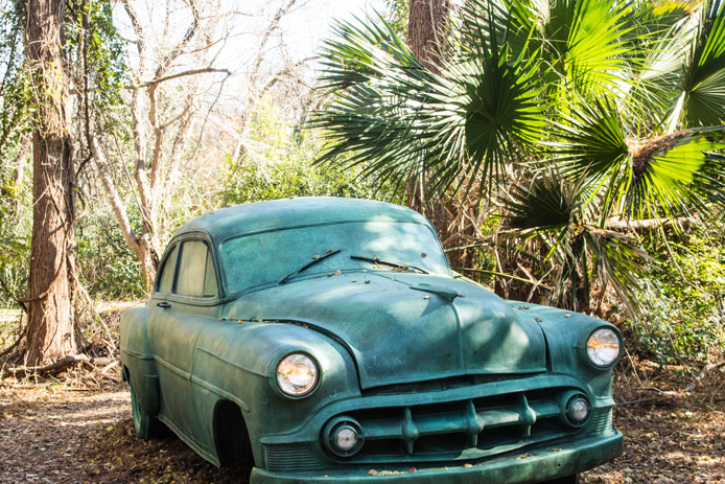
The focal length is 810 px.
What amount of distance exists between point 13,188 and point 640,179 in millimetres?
7950

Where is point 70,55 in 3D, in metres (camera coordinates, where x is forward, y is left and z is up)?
(10.39, 3.82, 2.44)

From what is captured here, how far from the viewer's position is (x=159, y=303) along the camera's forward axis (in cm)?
597

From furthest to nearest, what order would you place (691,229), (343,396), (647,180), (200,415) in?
(691,229)
(647,180)
(200,415)
(343,396)

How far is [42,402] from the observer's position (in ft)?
28.6

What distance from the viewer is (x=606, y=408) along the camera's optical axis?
426 centimetres

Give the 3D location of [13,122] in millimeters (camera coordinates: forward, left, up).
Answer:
(9838, 4362, 1490)

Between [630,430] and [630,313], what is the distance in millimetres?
1255

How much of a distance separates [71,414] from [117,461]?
2.48m

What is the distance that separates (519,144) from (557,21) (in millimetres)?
1180

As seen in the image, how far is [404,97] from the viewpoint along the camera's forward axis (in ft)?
24.3

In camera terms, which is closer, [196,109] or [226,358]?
[226,358]

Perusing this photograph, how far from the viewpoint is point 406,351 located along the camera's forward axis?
3.92m

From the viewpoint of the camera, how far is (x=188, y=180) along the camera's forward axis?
69.5ft

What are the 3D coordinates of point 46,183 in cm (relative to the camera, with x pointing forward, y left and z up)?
(1000, 400, 74)

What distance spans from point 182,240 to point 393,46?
127 inches

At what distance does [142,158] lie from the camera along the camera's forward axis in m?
16.0

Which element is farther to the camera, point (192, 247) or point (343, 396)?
point (192, 247)

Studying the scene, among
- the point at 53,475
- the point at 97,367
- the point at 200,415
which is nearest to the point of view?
the point at 200,415

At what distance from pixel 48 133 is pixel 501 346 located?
305 inches

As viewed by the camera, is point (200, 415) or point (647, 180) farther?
point (647, 180)

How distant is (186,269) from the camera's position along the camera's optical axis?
5.76 m

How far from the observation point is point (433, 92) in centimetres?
736
